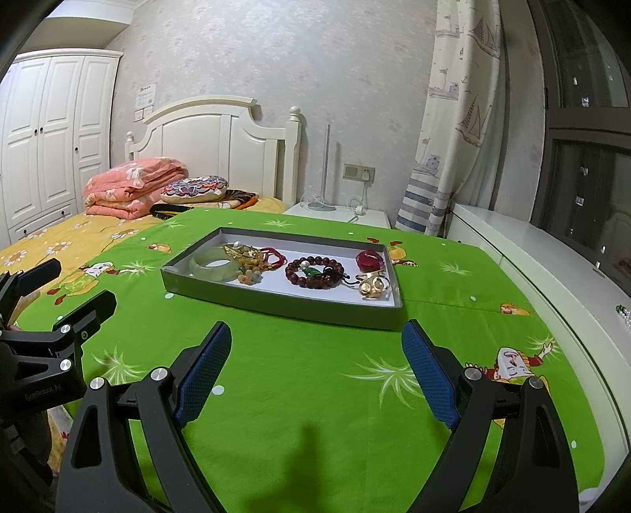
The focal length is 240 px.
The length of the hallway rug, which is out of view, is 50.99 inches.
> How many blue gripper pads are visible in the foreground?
There are two blue gripper pads.
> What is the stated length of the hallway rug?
50.99 inches
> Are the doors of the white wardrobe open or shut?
The doors of the white wardrobe are shut.
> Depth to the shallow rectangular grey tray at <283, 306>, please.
About 24.8 centimeters.
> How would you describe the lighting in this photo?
Bright and fairly even
